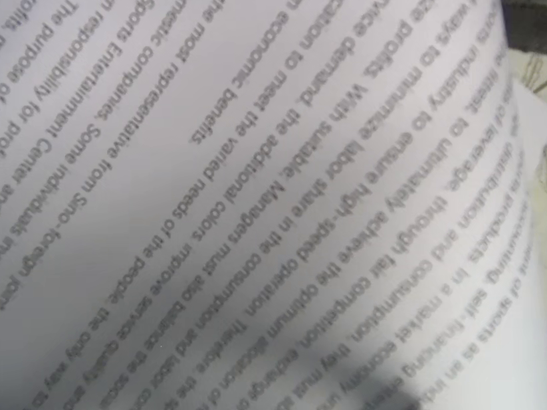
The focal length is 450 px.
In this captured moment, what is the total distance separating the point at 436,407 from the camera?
12.2 centimetres

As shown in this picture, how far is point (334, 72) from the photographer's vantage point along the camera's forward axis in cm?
9.3

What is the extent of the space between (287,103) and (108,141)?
0.039 metres

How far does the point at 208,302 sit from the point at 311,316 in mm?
26

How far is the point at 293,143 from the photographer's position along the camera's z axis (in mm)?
99

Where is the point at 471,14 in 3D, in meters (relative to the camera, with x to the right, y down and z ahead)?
(0.038, -0.036, 0.097)

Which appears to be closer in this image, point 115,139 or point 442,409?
point 115,139

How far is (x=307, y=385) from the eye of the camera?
0.117 m

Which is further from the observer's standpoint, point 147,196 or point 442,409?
point 442,409

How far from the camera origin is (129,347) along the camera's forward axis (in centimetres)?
10.0

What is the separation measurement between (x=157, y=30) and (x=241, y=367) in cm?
7.6

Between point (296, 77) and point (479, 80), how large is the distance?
38 millimetres

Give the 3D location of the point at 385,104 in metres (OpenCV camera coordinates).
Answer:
(0.022, -0.019, 0.095)

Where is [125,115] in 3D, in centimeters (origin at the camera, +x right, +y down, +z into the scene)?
(-3.2, -1.8, 9.1)

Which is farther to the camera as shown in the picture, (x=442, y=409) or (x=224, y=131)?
(x=442, y=409)

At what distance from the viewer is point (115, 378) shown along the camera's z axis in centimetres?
10.0

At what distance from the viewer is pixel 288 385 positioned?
11.5cm

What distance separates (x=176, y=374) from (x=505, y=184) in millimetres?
85

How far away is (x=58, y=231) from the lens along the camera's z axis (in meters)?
0.091

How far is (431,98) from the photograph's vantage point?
0.097 metres

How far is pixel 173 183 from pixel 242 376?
0.157ft
